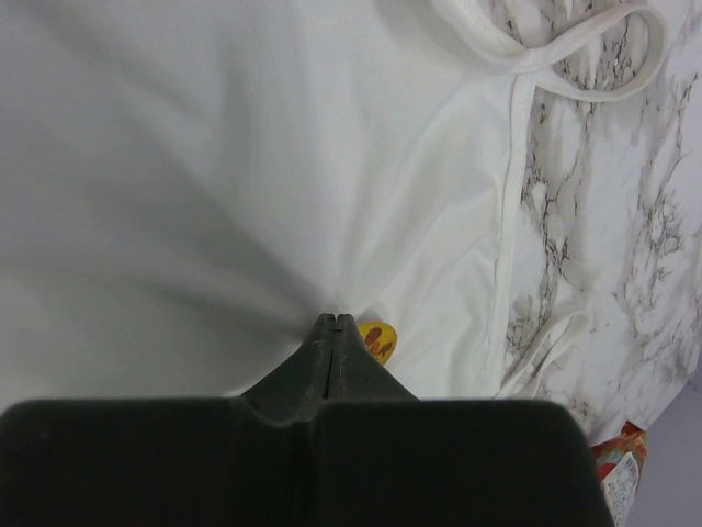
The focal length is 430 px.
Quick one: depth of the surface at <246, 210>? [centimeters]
12.7 centimeters
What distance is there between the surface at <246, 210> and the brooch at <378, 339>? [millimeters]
74 millimeters
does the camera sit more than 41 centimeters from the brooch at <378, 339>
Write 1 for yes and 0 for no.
0
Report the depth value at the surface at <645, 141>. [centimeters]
24.0 centimeters
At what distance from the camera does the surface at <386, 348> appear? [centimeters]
17.6 centimeters
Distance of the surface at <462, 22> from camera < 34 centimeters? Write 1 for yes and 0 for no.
1
